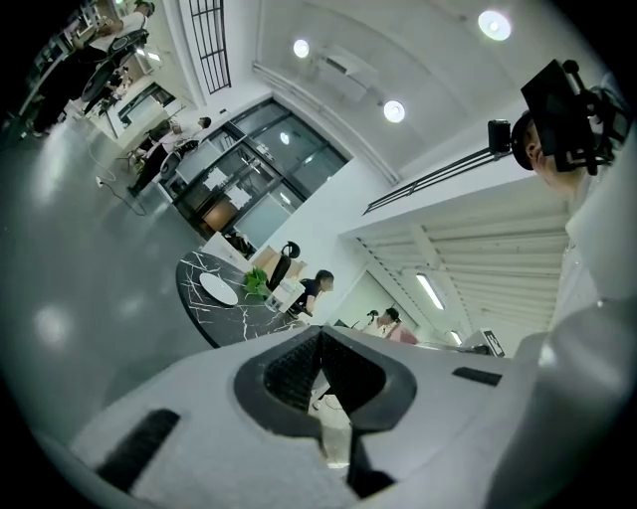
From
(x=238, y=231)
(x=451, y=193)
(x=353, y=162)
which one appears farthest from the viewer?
(x=353, y=162)

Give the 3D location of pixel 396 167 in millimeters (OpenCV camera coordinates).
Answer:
(2209, -2450, 3655)

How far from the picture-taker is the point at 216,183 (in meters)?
3.155

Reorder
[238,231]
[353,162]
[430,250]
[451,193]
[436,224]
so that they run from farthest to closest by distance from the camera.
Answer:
[353,162]
[238,231]
[430,250]
[436,224]
[451,193]

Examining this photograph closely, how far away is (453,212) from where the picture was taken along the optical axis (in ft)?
3.841

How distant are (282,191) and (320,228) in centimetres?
140.4

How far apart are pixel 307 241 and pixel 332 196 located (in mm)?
1311

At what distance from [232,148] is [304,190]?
2.301 m

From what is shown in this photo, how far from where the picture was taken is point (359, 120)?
10.576ft

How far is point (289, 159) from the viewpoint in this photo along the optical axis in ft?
12.149

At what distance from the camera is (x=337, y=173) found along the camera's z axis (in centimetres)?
364.4

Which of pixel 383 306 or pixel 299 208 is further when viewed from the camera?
pixel 383 306

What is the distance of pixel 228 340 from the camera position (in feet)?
0.907

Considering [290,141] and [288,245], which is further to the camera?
[290,141]

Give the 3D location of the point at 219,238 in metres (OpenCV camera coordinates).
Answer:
(-1.855, -0.288, 2.509)

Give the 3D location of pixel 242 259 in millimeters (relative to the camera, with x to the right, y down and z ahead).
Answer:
(-1436, 123, 2648)

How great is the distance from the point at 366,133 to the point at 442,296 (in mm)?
4476

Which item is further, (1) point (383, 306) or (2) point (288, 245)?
(1) point (383, 306)

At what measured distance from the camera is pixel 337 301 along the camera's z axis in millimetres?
3596

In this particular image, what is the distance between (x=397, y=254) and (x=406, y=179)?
7.664ft

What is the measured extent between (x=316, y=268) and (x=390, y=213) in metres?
2.020

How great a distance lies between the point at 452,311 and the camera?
264.3 cm

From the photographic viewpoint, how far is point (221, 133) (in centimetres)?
316.4
